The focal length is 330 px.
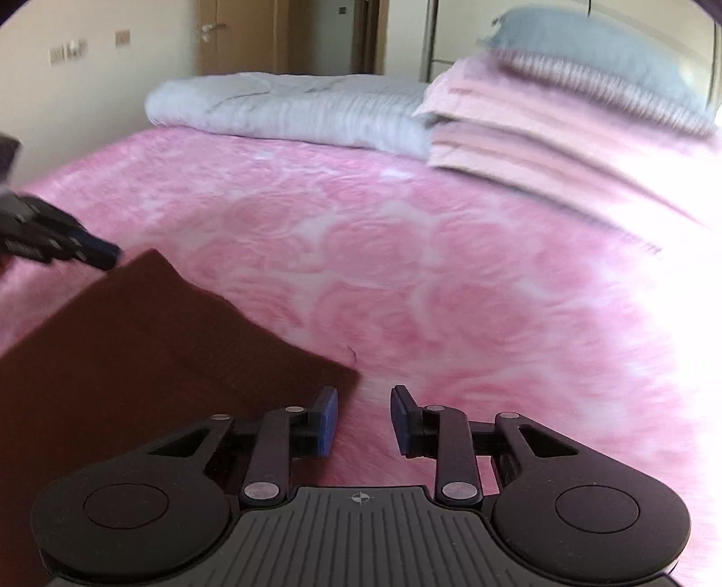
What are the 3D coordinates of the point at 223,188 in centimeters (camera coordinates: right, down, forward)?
(-20.9, -19.4, 46.9)

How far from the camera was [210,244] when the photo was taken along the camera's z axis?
13.99 inches

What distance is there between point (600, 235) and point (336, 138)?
0.537m

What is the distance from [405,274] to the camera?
1.085 feet

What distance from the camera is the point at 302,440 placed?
9.3 cm

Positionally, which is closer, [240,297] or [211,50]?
[240,297]

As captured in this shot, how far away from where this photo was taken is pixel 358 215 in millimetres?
415

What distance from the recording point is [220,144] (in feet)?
2.078

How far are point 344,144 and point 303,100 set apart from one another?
15.0 centimetres

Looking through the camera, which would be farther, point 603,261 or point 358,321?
point 603,261

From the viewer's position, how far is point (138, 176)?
517 mm

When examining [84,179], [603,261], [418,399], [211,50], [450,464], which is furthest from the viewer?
[211,50]

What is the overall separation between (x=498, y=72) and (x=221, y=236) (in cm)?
51.9

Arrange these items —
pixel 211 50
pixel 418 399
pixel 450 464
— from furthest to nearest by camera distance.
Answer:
pixel 211 50 > pixel 418 399 > pixel 450 464

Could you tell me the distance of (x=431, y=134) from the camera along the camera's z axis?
1.778 feet

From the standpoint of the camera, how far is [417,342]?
0.873 feet

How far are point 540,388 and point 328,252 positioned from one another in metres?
0.248

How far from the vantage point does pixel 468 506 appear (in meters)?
0.052

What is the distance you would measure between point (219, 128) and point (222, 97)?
11.4cm

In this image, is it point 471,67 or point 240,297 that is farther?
point 471,67

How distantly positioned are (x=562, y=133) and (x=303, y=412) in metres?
0.563

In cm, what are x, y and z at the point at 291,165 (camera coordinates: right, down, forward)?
(-11.4, -25.9, 54.2)

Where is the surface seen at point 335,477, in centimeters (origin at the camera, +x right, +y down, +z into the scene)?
(-1.2, 9.5, 17.6)
